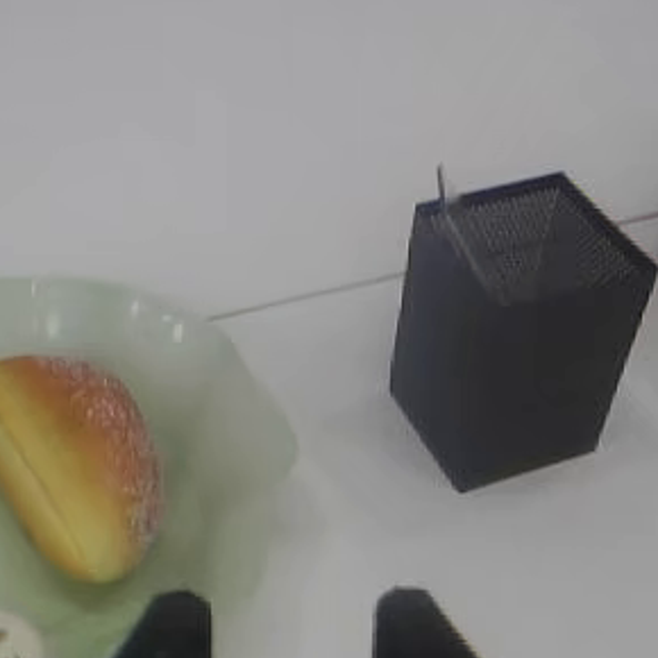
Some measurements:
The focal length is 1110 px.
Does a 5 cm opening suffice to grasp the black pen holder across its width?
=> no
